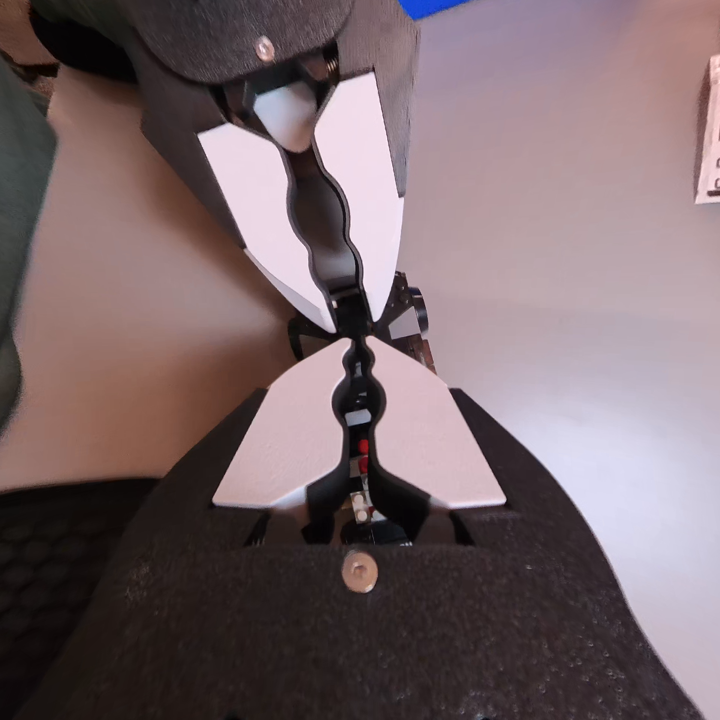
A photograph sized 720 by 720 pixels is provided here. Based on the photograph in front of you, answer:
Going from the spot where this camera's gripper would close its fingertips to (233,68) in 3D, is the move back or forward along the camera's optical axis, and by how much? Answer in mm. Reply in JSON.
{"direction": "back", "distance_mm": 45}

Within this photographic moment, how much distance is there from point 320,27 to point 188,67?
45 millimetres

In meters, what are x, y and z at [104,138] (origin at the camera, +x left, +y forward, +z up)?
(0.195, 0.230, 0.169)

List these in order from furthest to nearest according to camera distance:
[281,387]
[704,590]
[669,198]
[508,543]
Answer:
[669,198] → [704,590] → [281,387] → [508,543]

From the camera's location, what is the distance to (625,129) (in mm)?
196

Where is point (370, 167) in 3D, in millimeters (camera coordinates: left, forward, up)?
(-4, 117, 74)

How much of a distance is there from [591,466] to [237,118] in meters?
0.239

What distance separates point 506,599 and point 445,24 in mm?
331

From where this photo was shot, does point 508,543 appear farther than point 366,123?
No

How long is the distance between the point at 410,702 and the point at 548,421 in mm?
172

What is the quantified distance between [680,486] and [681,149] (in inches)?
8.10

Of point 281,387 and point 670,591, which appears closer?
point 281,387

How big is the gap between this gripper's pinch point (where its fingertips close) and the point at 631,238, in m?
0.185

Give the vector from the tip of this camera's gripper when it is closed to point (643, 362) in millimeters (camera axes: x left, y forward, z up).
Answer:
(-164, 31, -10)

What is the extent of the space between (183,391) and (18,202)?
175 millimetres

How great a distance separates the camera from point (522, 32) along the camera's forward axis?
213 mm

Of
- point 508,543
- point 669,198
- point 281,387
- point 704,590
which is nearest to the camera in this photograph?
point 508,543

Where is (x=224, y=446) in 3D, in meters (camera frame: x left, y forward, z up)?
(0.034, 0.076, -0.022)

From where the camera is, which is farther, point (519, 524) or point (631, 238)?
point (631, 238)

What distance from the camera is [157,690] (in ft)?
0.126

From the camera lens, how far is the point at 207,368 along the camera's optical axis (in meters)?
0.197

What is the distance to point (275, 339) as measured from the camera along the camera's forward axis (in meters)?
0.196

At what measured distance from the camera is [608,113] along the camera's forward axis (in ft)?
0.652

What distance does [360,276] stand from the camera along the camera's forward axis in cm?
13.4

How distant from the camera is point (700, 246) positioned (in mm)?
181

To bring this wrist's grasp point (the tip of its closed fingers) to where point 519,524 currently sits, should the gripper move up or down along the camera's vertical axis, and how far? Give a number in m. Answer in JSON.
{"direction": "down", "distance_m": 0.041}

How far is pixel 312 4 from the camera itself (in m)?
0.095
